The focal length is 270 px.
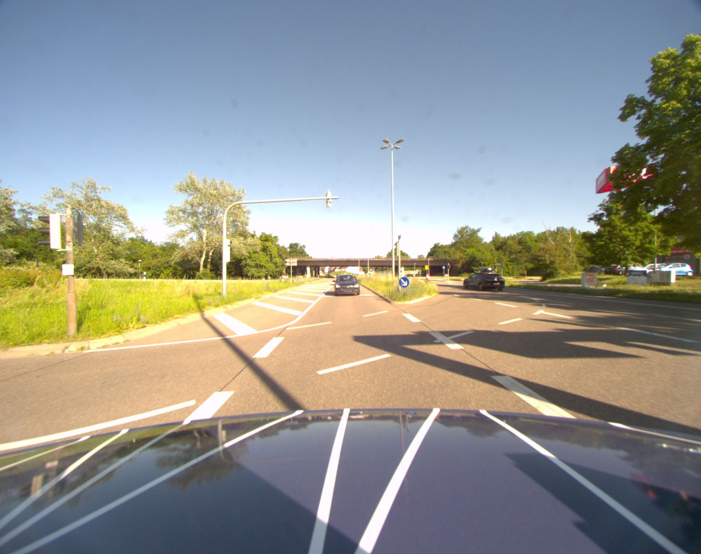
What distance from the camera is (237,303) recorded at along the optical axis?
45.3ft

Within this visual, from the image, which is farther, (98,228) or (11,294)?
(98,228)

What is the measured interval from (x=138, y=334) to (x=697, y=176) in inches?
1067

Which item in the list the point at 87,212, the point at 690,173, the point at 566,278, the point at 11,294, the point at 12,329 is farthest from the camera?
the point at 566,278

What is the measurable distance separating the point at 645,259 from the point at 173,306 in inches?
1580

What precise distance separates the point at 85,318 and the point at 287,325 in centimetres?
536

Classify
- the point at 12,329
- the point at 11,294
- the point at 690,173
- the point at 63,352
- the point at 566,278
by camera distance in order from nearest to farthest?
the point at 63,352 → the point at 12,329 → the point at 11,294 → the point at 690,173 → the point at 566,278

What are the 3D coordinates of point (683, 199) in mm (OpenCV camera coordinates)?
(22282, -5193, 18099)

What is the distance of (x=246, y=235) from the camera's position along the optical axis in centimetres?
4671

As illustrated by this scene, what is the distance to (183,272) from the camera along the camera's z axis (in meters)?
50.6

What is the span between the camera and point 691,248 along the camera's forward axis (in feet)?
58.7

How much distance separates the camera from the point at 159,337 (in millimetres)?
7405

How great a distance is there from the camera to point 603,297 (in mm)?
18689

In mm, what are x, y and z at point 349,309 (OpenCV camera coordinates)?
(-90, 1445, 11761)

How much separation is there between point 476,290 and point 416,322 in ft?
59.6

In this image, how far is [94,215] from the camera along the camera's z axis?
1126 inches

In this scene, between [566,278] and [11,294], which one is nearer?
[11,294]

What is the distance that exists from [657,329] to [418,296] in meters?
8.48

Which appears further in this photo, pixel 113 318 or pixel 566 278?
pixel 566 278

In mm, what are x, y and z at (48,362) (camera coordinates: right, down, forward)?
(-6262, 1755, 5403)

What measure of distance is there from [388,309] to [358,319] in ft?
8.44

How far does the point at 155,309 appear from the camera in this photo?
33.5 ft

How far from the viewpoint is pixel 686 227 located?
58.1 feet
